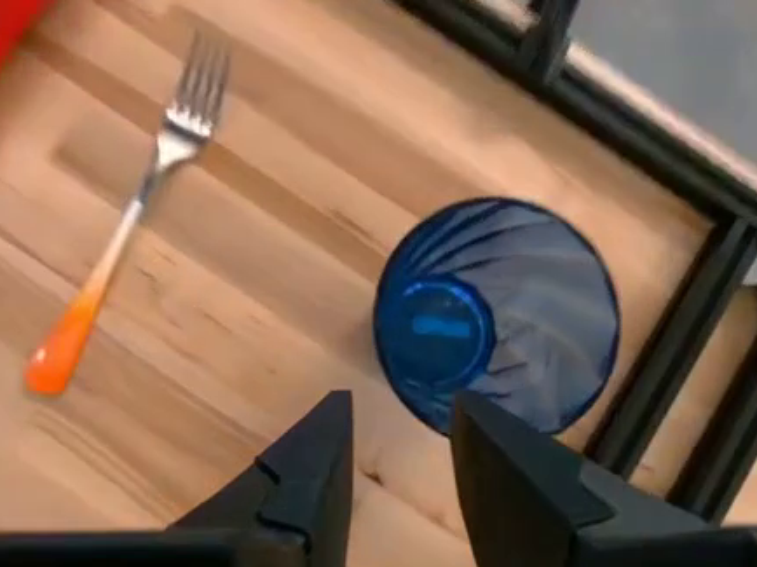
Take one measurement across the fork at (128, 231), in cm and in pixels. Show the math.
Real size ≈ 21.2 cm
Opposite edges: (46, 394), (223, 45)
Apparent size = √((223 − 46)² + (394 − 45)²) = 391 px
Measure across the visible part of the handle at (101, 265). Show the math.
Real size ≈ 11.5 cm
Opposite edges: (38, 392), (137, 195)
Apparent size = √((137 − 38)² + (392 − 195)²) = 220 px
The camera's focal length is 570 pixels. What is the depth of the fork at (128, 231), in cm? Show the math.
Distance = focal length × real size / apparent size = 570 × 21.2 / 391 = 30.9 cm
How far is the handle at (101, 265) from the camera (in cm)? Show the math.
Distance = focal length × real size / apparent size = 570 × 11.5 / 220 = 29.8 cm
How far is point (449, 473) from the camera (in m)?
0.309
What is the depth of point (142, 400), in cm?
29.9
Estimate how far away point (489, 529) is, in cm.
8.5
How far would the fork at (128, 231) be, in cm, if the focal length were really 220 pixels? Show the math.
Distance = focal length × real size / apparent size = 220 × 21.2 / 391 = 11.9 cm
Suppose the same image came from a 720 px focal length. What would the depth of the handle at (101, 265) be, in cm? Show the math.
Distance = focal length × real size / apparent size = 720 × 11.5 / 220 = 37.6 cm
